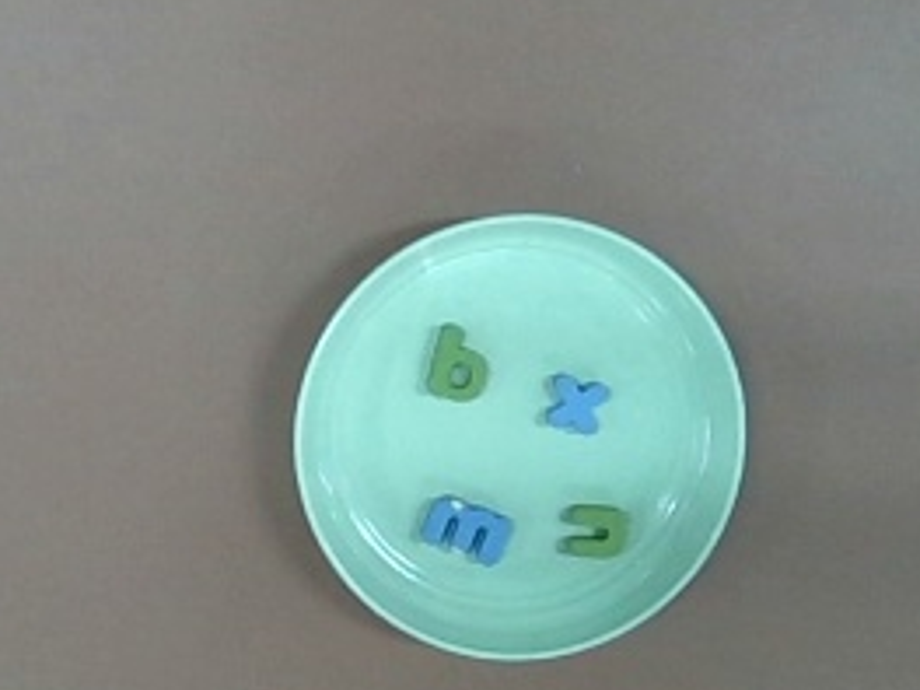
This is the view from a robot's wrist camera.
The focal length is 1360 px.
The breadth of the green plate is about 0.200 m.
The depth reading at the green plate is 0.619 m.
